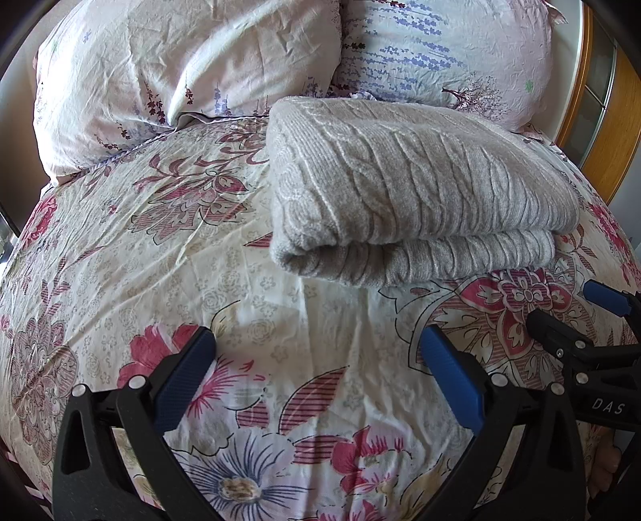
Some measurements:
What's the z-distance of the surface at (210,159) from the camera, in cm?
30.7
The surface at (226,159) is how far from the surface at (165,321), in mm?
240
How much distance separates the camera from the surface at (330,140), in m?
0.140
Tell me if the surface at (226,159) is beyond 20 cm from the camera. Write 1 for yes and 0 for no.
1
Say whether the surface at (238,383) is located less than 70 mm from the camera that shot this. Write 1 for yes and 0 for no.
0
